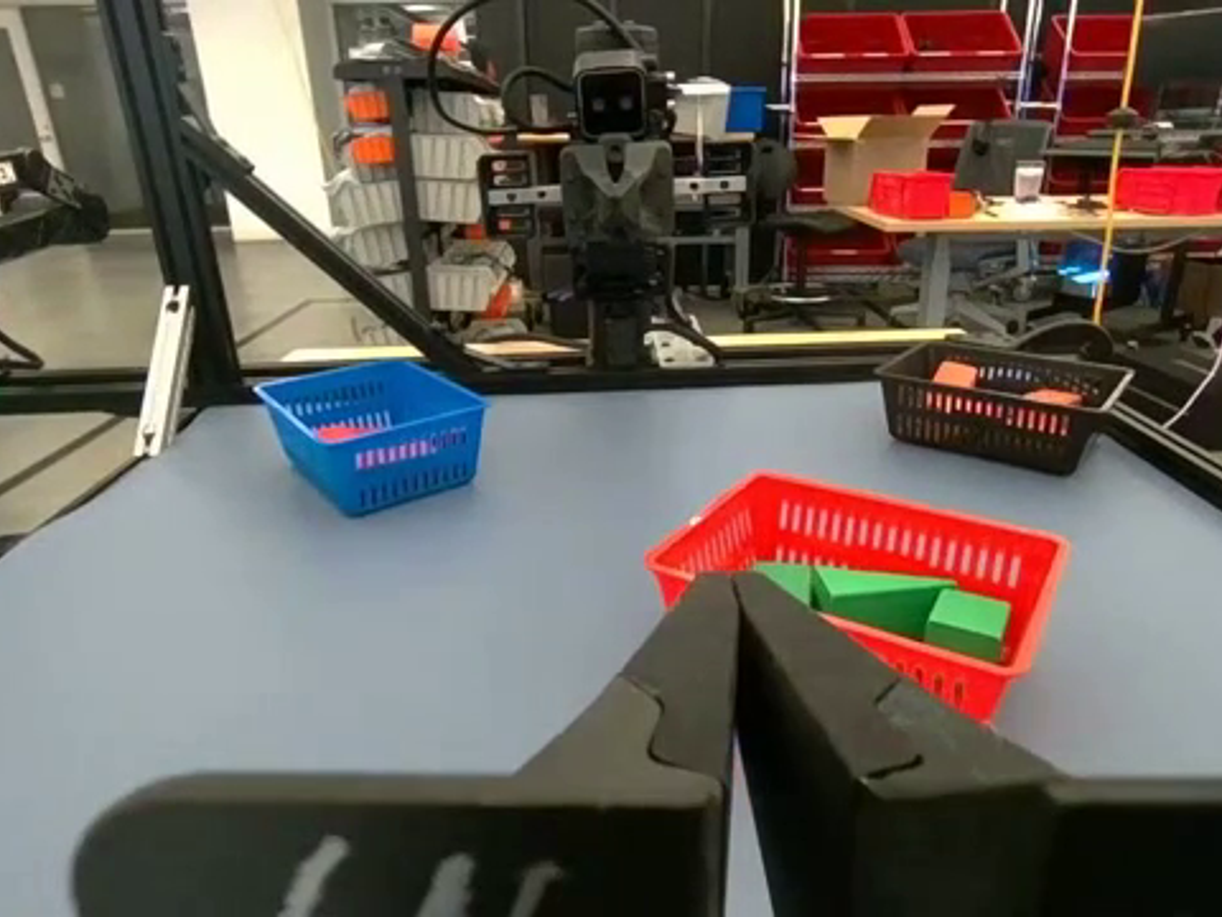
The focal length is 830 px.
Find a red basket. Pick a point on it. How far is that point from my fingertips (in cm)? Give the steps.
Where the fingertips would meet: at (726, 603), depth ≈ 10.9 cm
Red basket: at (851, 42), depth ≈ 395.5 cm
Ahead = object depth - fingertip depth = 395.5 - 10.9 = 384.6 cm
Right of the fingertips ≈ 98.2 cm
Down from the fingertips ≈ -205.2 cm
Total distance = sqrt(ahead^2 + right^2 + down^2) = sqrt(384.6^2 + 98.2^2 + (-205.2)^2) = 446.8 cm
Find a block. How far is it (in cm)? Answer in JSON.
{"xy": [968, 615], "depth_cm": 34.4}
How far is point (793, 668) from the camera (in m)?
0.076
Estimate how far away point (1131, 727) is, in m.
0.327
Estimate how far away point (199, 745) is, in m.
0.327
